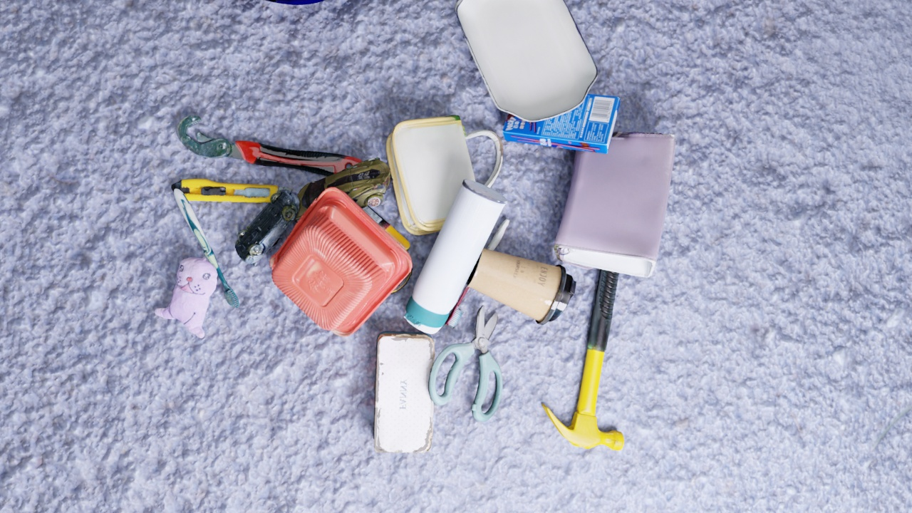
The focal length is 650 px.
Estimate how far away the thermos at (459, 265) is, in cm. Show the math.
Edges: (486, 186), (418, 330)
Real size across the line of sight ≈ 22.5 cm
Size in the image = √((486 − 418)² + (330 − 186)²) = 159 px
Depth = focal length × real size ÷ size in the image = 650 × 22.5 ÷ 159 = 92.0 cm
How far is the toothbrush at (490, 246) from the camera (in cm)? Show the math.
Edges: (507, 217), (450, 326)
Real size across the line of sight ≈ 18.6 cm
Size in the image = √((507 − 450)² + (326 − 217)²) = 123 px
Depth = focal length × real size ÷ size in the image = 650 × 18.6 ÷ 123 = 98.3 cm
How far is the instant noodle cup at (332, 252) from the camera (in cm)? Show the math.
Edges: (296, 222), (383, 302)
Real size across the line of sight ≈ 16.2 cm
Size in the image = √((383 − 296)² + (302 − 222)²) = 118 px
Depth = focal length × real size ÷ size in the image = 650 × 16.2 ÷ 118 = 89.2 cm
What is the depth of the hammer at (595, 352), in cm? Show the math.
Edges: (600, 270), (606, 446)
Real size across the line of sight ≈ 26.7 cm
Size in the image = √((606 − 600)² + (446 − 270)²) = 176 px
Depth = focal length × real size ÷ size in the image = 650 × 26.7 ÷ 176 = 98.6 cm
